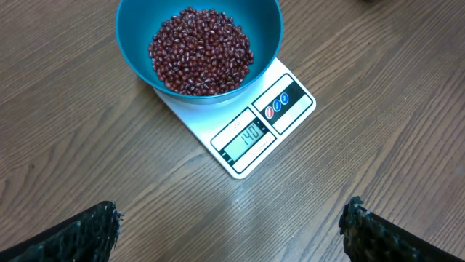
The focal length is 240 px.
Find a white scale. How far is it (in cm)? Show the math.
Location: (241, 126)
Edges: (197, 137), (280, 62)
Span in pixels = √((280 - 197)² + (137 - 62)²) = 112 px
True span ≈ 15.0 cm
Distance = focal length · true span / span in pixels = 240 · 15.0 / 112 = 32.1 cm
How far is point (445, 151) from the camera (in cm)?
32.9
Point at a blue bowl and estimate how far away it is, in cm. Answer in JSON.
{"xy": [142, 14], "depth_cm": 26.5}
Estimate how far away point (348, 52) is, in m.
0.358
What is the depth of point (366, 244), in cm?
8.1
